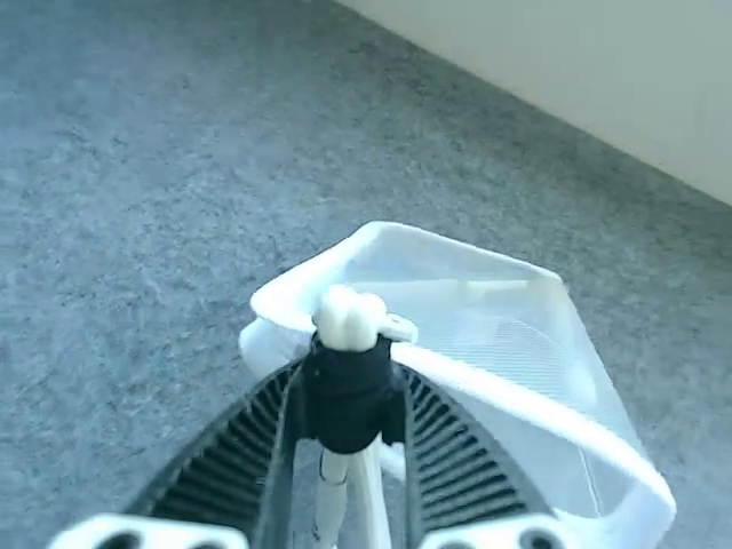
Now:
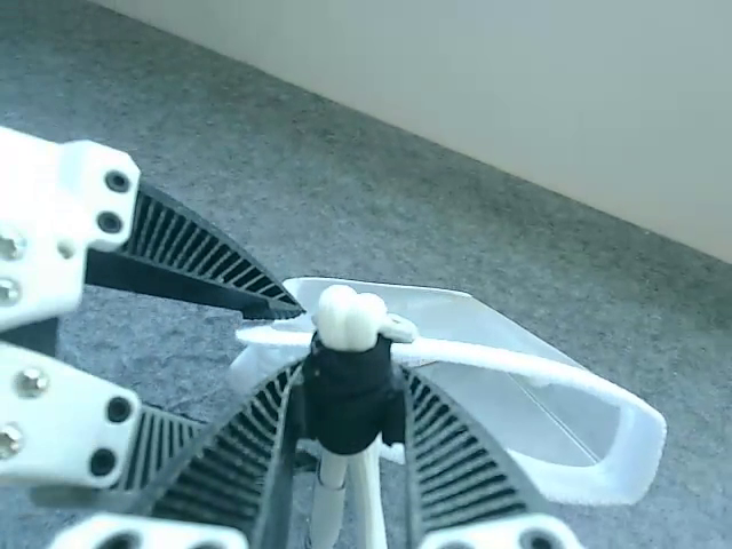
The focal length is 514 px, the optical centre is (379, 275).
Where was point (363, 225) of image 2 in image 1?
[448, 187]
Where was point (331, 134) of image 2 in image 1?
[422, 86]
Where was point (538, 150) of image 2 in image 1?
[647, 121]
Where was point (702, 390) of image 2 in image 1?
out of view
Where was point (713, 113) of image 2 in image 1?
out of view
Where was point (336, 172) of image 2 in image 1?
[425, 127]
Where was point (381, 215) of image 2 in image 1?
[468, 178]
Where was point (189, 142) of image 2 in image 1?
[279, 84]
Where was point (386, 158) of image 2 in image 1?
[477, 116]
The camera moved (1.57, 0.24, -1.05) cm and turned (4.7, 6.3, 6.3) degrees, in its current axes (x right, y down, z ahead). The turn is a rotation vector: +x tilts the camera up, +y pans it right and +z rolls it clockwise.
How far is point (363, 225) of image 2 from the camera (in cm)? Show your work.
Same point in image 1: (448, 187)
Lens distortion: small
Without the rotation = (448, 187) rotated by (-4.7, -6.3, -6.3) degrees = (383, 227)
Disparity in x = 383 - 363 = 20 px
Pixels from centre = 383 - 379 = 4 px
Depth = (focal length × move right - pixels from centre × move ahead) / disparity = (514 × 1.57 - 4 × (-1.05)) / 20 = (806.98 - (-4.2)) / 20 = 811.18 / 20 = 40.6 cm
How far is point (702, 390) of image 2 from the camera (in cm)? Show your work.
Same point in image 1: out of view, so can't triangulate
Depth ≈ 36.2 cm
